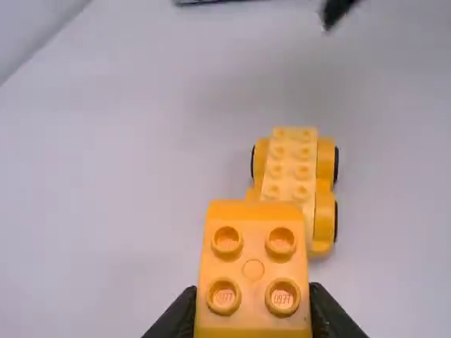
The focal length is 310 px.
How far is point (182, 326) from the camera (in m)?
0.07
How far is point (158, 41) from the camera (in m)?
0.41
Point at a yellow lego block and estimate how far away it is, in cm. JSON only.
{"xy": [254, 329], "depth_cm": 8.3}
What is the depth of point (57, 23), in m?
0.49
